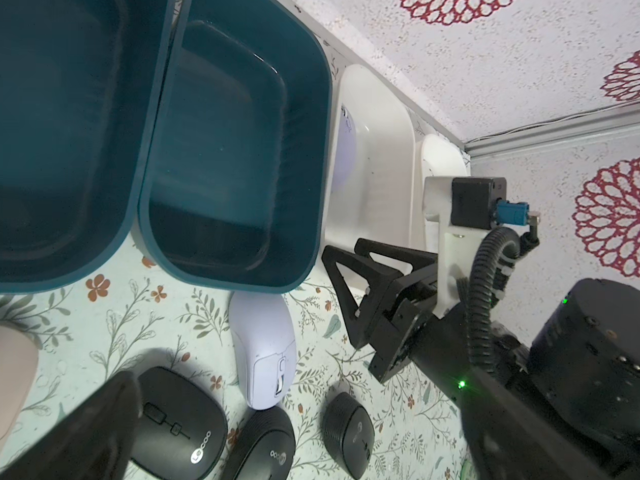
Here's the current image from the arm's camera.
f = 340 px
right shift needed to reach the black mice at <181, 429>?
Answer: Nope
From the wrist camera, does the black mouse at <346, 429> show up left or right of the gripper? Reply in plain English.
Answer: I'd say right.
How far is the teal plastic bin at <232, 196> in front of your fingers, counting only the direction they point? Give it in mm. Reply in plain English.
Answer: I'd say 239 millimeters.
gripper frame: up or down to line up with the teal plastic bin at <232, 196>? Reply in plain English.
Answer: The gripper should go down.
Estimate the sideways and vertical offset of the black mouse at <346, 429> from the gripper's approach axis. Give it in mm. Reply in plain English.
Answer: Move the gripper 46 millimeters right and 290 millimeters down.
